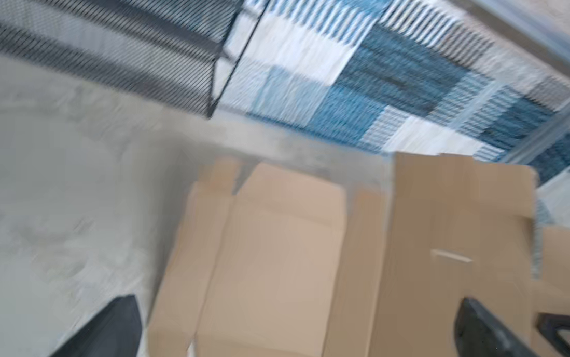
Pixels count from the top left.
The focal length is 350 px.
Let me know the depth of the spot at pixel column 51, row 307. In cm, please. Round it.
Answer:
37 cm
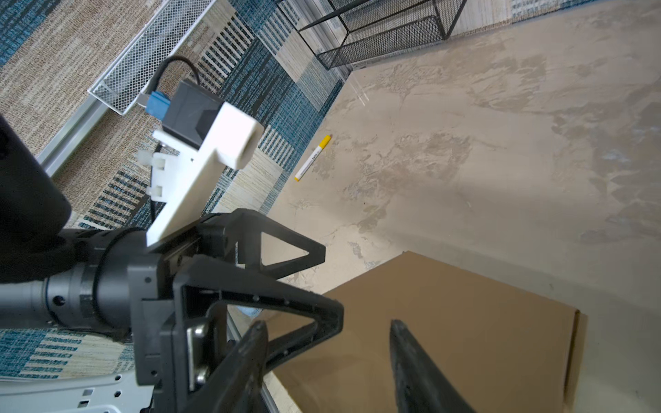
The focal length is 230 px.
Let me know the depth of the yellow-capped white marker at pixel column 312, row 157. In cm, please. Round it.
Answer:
61 cm
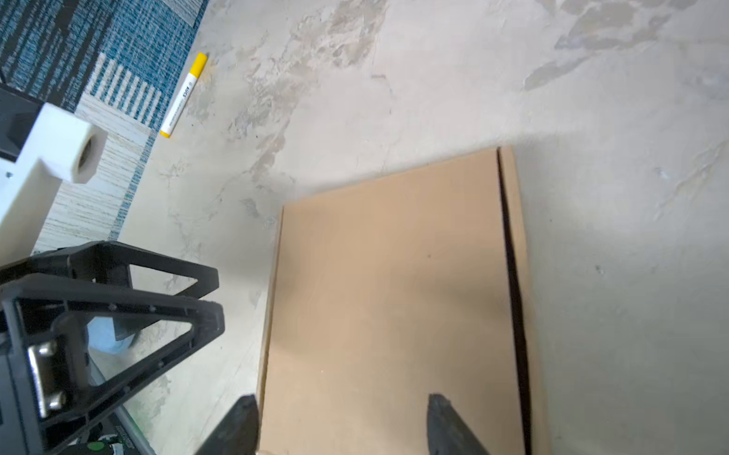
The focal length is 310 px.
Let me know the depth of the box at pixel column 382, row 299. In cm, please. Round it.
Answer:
17 cm
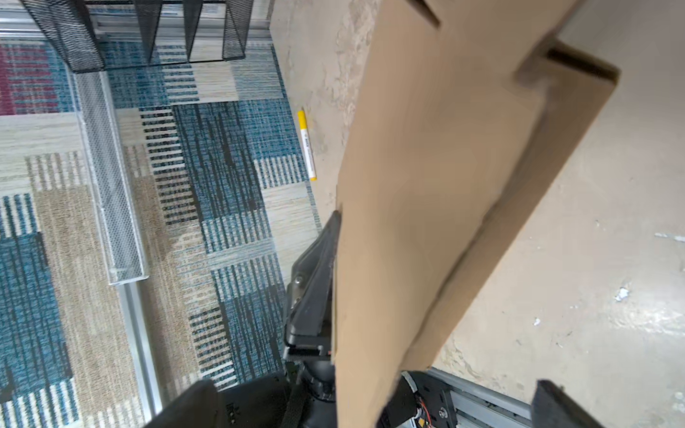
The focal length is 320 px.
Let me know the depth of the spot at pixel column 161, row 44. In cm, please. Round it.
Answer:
78 cm
